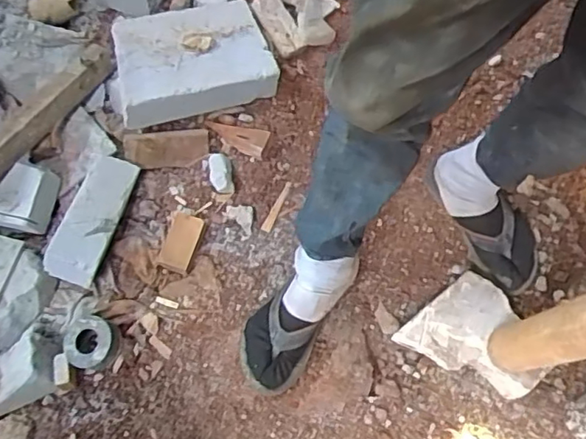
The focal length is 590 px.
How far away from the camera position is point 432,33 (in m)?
0.533

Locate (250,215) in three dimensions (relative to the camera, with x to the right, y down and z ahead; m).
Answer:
(-0.076, -0.007, 1.034)

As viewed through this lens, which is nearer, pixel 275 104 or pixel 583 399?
pixel 583 399

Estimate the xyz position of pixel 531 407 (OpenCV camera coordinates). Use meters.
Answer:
(0.385, 0.305, 0.957)

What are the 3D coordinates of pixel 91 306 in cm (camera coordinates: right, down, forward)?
(-33.0, 14.3, 95.3)

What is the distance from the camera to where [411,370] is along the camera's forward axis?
3.216 ft

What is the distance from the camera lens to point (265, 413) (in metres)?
0.917

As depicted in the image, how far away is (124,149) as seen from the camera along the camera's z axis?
1.019 m

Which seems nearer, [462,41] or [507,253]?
[462,41]

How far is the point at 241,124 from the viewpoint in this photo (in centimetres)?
108.1

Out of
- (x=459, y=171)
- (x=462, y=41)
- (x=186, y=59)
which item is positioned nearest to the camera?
(x=462, y=41)

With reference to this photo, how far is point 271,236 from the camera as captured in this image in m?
1.026

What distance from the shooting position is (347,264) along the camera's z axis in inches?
34.72

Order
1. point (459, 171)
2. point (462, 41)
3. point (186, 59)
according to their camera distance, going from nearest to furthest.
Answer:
point (462, 41)
point (459, 171)
point (186, 59)

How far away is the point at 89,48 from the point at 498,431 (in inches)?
37.64

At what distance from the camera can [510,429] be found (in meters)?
0.945

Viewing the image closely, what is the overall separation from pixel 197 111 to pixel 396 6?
0.614 m

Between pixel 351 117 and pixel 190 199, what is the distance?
50.1cm

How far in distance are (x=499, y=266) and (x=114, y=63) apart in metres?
0.762

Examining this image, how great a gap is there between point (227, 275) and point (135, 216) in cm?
19.6

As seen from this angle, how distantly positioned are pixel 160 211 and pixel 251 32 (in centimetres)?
37.6

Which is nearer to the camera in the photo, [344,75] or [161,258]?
[344,75]

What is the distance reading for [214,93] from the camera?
41.30 inches
